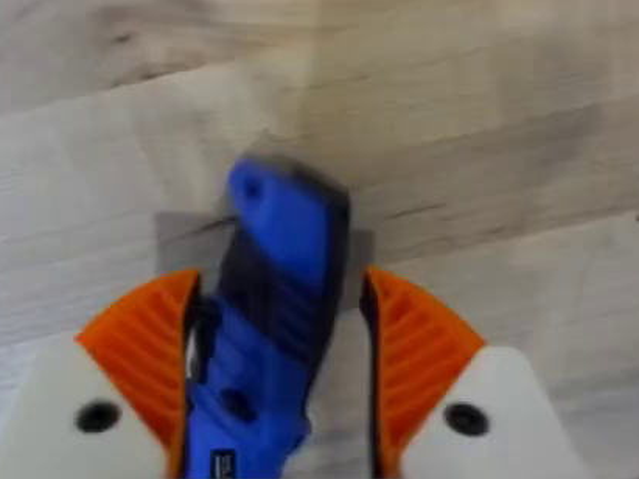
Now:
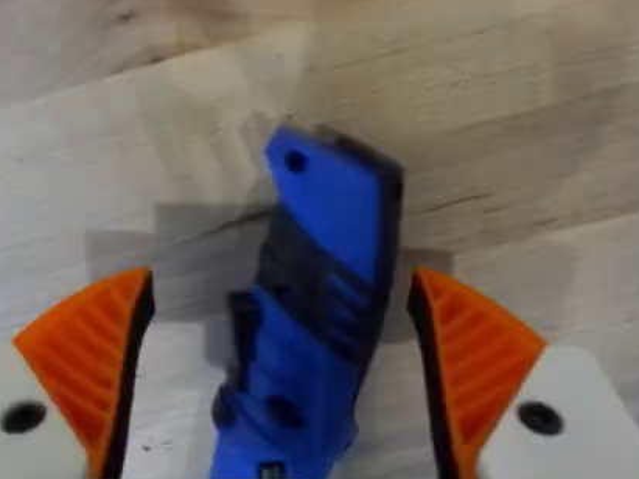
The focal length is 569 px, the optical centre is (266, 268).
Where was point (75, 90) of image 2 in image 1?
[74, 102]
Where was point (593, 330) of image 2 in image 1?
[536, 331]
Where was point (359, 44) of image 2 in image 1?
[329, 69]
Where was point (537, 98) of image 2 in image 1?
[484, 122]
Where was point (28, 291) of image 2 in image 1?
[24, 282]
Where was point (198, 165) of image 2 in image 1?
[183, 172]
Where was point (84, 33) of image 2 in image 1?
[84, 51]
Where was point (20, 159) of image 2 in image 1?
[22, 161]
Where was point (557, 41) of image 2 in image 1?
[501, 72]
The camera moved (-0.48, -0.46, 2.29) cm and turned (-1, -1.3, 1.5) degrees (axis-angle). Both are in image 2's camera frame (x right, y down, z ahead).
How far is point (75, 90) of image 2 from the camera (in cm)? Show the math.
In image 1: (74, 102)
Lens distortion: small
Corrected for the turn = (74, 102) rotated by (1, 1.3, -1.5) degrees = (83, 97)
Shift in x = 83 - 75 = 8 px, too small to triangulate
Estimated depth: about 19.2 cm
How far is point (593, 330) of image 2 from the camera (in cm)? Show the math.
In image 1: (536, 331)
Lens distortion: small
Corrected for the turn = (536, 331) rotated by (1, 1.3, -1.5) degrees = (553, 314)
Shift in x = 553 - 593 = -40 px
Pixels from centre = 553 - 266 = 287 px
Depth = (focal length * move right - pixels from centre * move ahead) / shift = (569 * (-0.48) - 287 * 2.29) / (-40) = (-273.12 - 657.23) / (-40) = -930.35 / (-40) = 23.3 cm
